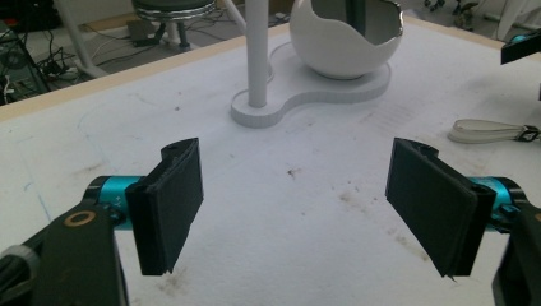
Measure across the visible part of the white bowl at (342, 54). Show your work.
Actual size ≈ 12.1 cm
Edges: (291, 39), (400, 39)
Size in pixels = 400 − 291 = 109 px
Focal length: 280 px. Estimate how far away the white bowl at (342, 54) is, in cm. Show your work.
Distance = focal length × actual size ÷ size in pixels = 280 × 12.1 ÷ 109 = 31.1 cm
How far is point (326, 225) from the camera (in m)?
0.209
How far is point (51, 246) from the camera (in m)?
0.055
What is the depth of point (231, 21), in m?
2.263
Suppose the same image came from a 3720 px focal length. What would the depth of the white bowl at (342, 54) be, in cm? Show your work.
Distance = focal length × actual size ÷ size in pixels = 3720 × 12.1 ÷ 109 = 413.0 cm
